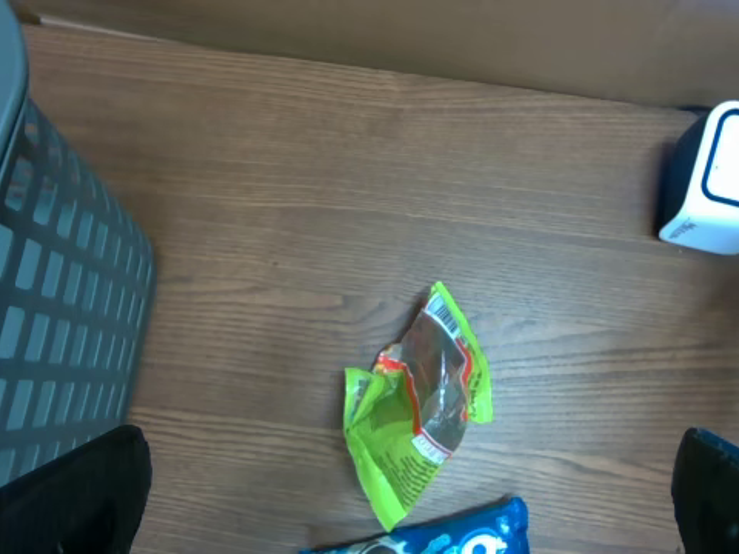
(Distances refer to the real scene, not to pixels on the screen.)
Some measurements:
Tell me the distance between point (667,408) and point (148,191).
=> Just about 55.1 cm.
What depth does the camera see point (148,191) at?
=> Point (148,191) sits about 51.8 cm away.
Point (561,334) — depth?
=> Roughly 47.2 cm from the viewpoint.
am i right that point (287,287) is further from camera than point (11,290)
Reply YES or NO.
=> YES
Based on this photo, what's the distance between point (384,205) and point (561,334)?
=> Close to 21.7 cm.
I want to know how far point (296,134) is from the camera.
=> Point (296,134) sits about 53.2 cm away.
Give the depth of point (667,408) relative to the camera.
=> Roughly 45.2 cm.
